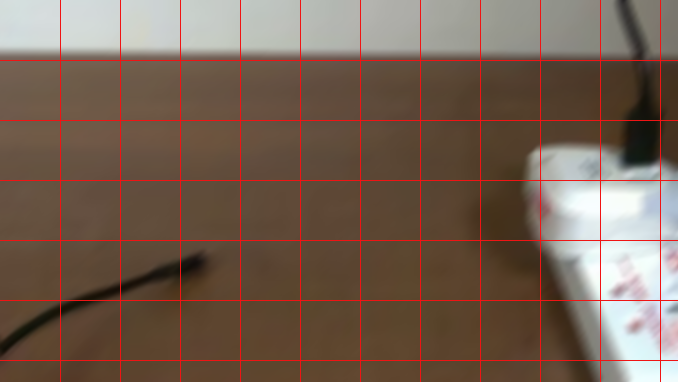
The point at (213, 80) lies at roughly 0.582 meters from the camera.
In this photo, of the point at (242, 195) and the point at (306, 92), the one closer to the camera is the point at (242, 195).
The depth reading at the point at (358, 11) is 0.609 meters.
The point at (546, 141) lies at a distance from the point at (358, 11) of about 0.184 meters.
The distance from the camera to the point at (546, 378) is 0.341 meters.
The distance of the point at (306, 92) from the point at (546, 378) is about 0.294 meters.
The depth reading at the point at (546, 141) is 0.517 meters.
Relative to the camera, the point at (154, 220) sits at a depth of 0.432 meters.
